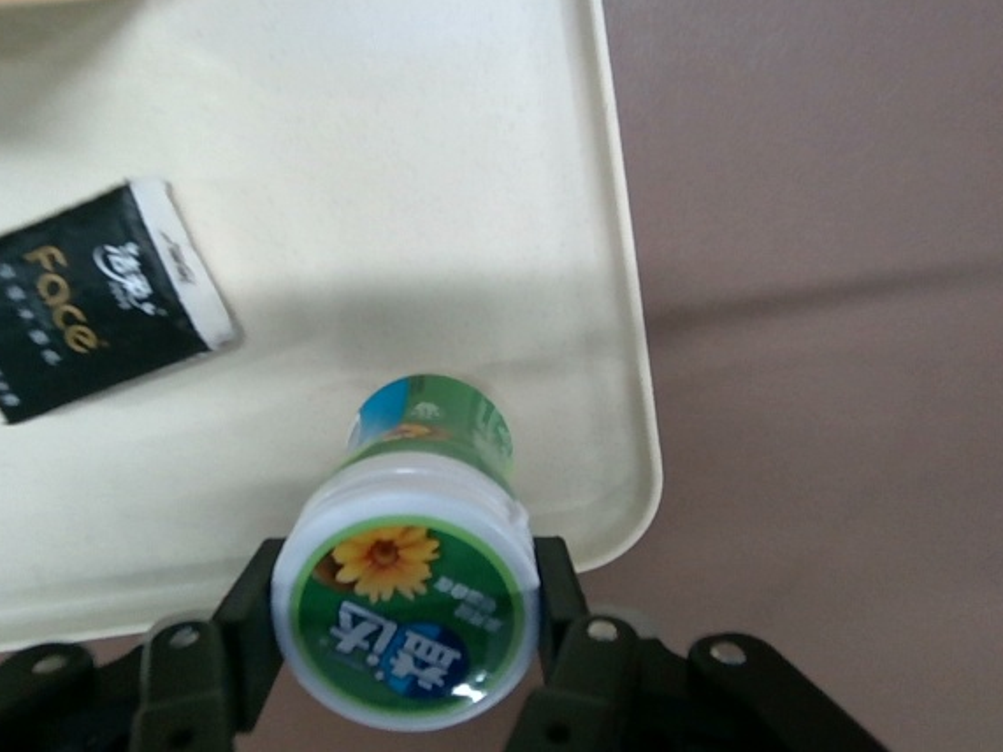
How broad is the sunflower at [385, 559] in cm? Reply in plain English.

Side to side, the width of the sunflower at [385, 559] is about 1.8 centimetres.

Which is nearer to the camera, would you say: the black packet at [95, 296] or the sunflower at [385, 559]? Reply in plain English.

Comparing how far the black packet at [95, 296] and the sunflower at [385, 559] are from the camera, the nearer is the sunflower.

